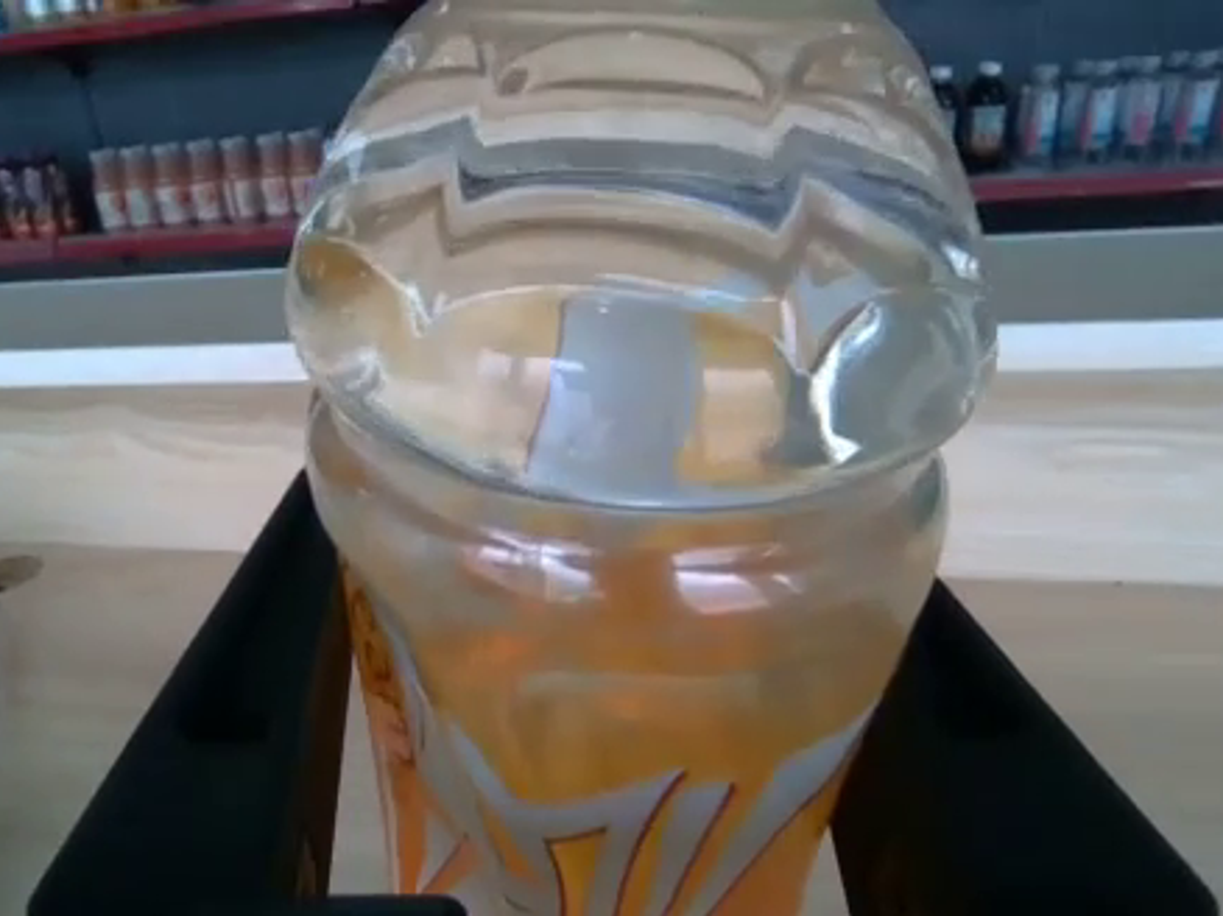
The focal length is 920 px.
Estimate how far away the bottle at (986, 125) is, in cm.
143.2
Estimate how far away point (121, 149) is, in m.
1.922
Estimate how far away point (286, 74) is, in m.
1.770
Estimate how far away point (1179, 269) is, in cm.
30.9
